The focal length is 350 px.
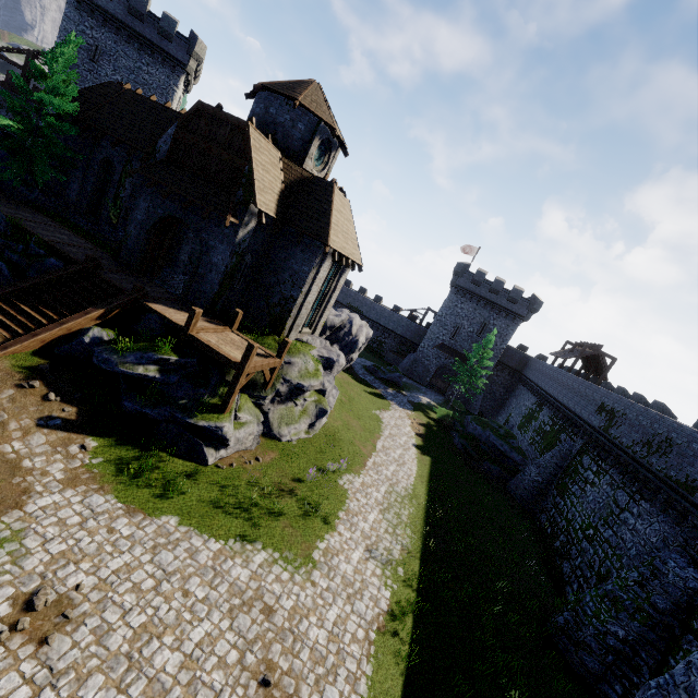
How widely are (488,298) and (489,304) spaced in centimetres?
102

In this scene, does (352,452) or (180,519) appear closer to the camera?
(180,519)

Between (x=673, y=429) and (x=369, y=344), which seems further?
(x=369, y=344)

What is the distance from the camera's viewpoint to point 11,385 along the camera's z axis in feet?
36.8

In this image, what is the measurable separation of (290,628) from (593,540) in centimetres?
1716

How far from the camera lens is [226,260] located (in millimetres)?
16781

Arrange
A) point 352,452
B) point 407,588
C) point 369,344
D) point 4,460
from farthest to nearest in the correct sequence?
point 369,344
point 352,452
point 407,588
point 4,460

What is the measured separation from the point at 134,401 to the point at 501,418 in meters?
44.8

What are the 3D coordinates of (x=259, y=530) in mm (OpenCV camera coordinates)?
(-3124, 6305, 12117)

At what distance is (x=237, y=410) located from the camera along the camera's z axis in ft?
50.8

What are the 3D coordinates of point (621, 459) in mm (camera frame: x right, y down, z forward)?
(14972, 6091, 19203)

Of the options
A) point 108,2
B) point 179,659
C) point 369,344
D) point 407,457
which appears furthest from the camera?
point 369,344

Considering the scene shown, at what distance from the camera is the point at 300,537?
12.7 m

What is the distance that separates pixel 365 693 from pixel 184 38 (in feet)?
164

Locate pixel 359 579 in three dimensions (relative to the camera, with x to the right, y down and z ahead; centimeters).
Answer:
(36, 810, 1225)

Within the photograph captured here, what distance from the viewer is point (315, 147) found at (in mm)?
20141

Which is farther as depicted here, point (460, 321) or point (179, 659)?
point (460, 321)

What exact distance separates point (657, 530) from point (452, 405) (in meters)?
29.8

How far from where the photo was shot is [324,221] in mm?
18531

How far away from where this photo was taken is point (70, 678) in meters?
6.77

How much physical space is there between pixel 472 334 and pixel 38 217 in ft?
145

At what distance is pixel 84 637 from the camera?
24.3 feet

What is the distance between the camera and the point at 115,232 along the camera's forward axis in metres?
22.0
